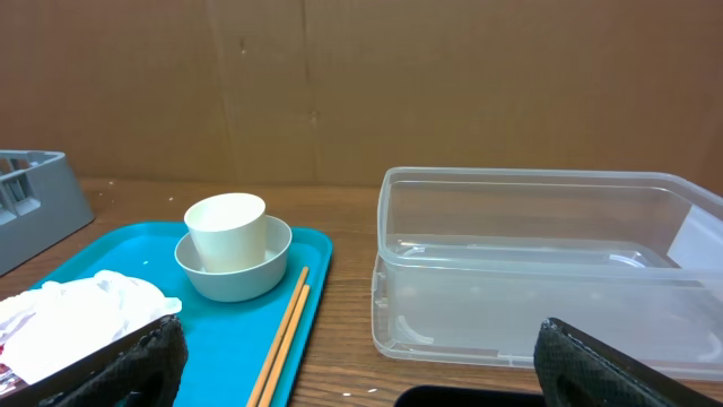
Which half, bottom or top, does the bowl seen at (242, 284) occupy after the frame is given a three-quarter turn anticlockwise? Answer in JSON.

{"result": "top"}

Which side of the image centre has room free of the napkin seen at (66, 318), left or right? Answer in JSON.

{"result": "right"}

